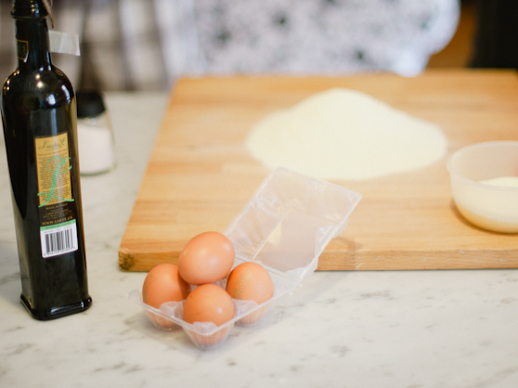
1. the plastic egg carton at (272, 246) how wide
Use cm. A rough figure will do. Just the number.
8
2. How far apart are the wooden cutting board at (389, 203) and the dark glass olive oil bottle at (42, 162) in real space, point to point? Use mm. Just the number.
344
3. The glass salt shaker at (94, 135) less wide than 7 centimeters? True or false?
True.
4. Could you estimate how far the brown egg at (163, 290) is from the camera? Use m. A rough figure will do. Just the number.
0.72
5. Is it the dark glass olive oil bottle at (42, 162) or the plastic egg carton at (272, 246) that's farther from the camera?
plastic egg carton
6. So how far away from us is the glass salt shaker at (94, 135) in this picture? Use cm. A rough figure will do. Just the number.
95
